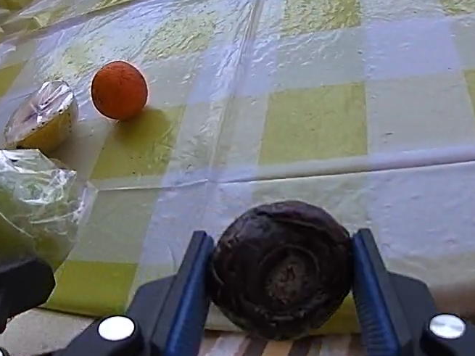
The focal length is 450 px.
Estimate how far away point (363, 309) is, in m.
0.099
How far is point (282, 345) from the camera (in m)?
0.177
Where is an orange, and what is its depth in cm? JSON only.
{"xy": [118, 84], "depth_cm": 26.8}
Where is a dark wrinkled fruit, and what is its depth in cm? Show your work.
Pixel: (283, 267)
Edges: (235, 324), (327, 214)
Span in the image = sqrt((327 - 235)^2 + (324 - 214)^2) = 143 px
True span ≈ 3.7 cm
Distance from the camera = focal length * true span / span in the image = 450 * 3.7 / 143 = 11.6 cm
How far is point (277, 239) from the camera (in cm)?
10.9
